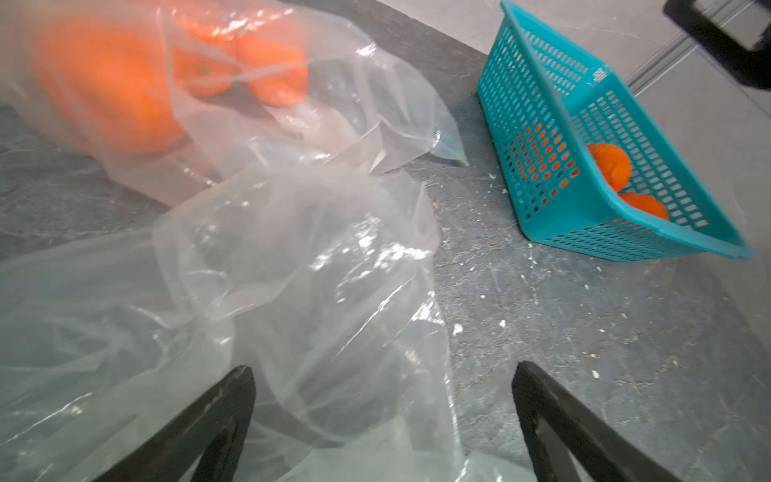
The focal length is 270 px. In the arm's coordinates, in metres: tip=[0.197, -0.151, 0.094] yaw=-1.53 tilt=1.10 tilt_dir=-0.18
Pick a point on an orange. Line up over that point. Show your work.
Orange: at (614, 163)
Where the gripper would land: (326, 398)
Gap right in the image ≈ 0.336 m
Gap up in the image ≈ 0.254 m
Image right, in the arm's axes = (cos(yaw), sin(yaw)) = (cos(-1.53), sin(-1.53)) = (0.041, -0.999)
Image up, in the arm's axes = (-sin(yaw), cos(yaw)) = (0.999, 0.041)
Move = gap right × image right + gap up × image up = 0.336 × (0.041, -0.999) + 0.254 × (0.999, 0.041) = (0.268, -0.325) m
New position = tip + move = (0.197, -0.151) + (0.268, -0.325) = (0.465, -0.476) m
Length of the move = √(0.268² + (-0.325)²) = 0.421 m
Already lined up (within 0.02 m)? 0.421 ≥ 0.02, so no
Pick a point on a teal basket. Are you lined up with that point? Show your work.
Teal basket: at (558, 104)
Where the gripper would land: (326, 398)
Gap right in the image ≈ 0.181 m
Gap up in the image ≈ 0.237 m
Image right, in the arm's axes = (cos(yaw), sin(yaw)) = (cos(-1.53), sin(-1.53)) = (0.041, -0.999)
Image up, in the arm's axes = (-sin(yaw), cos(yaw)) = (0.999, 0.041)
Move = gap right × image right + gap up × image up = 0.181 × (0.041, -0.999) + 0.237 × (0.999, 0.041) = (0.244, -0.171) m
New position = tip + move = (0.197, -0.151) + (0.244, -0.171) = (0.441, -0.322) m
Length of the move = √(0.244² + (-0.171)²) = 0.298 m
Lined up (within 0.02 m)? 0.298 ≥ 0.02, so no
